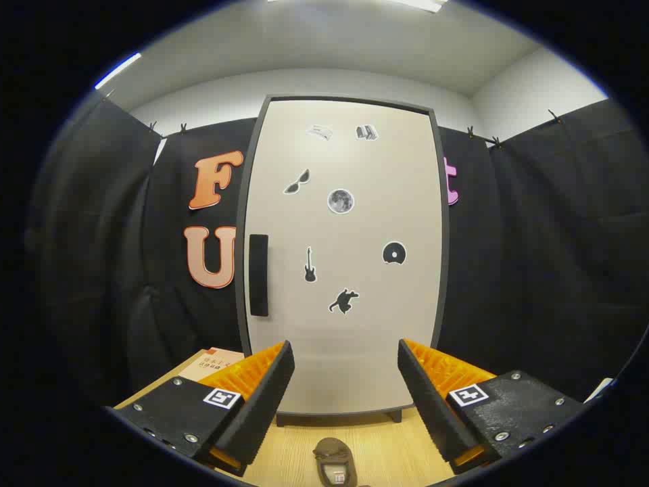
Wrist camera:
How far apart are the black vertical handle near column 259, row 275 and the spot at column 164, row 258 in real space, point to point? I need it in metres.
About 0.848 metres.

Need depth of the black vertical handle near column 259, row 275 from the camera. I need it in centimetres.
About 32.2 centimetres.

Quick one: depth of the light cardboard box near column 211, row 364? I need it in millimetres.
About 504 millimetres.

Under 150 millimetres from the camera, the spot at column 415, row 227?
No.

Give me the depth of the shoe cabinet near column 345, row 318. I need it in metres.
About 0.345 metres.

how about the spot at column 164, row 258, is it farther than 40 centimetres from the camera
Yes.

